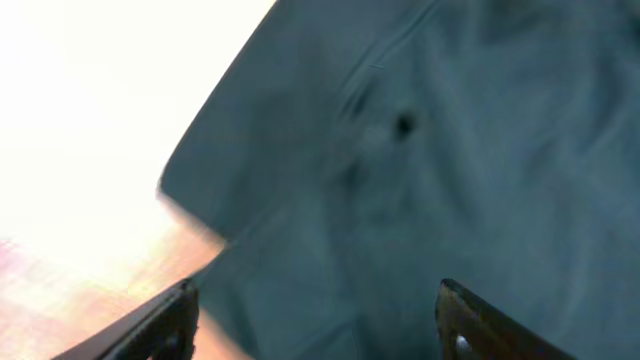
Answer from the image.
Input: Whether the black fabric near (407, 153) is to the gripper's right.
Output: Yes.
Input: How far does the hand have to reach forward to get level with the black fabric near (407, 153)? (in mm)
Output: The black fabric near (407, 153) is 112 millimetres ahead.
